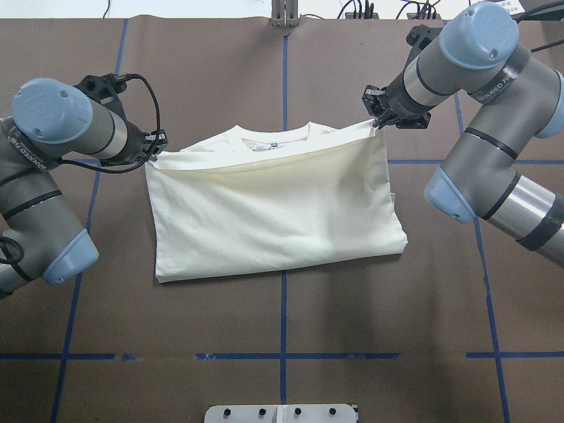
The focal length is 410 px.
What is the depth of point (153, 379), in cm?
73.7
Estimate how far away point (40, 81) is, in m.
0.481
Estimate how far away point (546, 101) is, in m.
0.500
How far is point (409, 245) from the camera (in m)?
0.829
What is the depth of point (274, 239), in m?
0.815
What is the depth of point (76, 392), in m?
0.733
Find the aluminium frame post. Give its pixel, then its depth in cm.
(284, 13), 99.0 cm
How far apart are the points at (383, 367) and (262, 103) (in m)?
0.620
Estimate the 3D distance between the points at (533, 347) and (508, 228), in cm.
37.4
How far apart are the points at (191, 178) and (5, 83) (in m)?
0.546
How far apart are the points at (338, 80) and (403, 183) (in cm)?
29.7
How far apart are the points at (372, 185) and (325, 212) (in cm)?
11.3
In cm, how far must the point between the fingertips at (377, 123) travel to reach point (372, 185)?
13.0
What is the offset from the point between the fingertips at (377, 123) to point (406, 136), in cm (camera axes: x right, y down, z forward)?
9.2, 0.2, 13.4
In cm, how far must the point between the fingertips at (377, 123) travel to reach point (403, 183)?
16.3
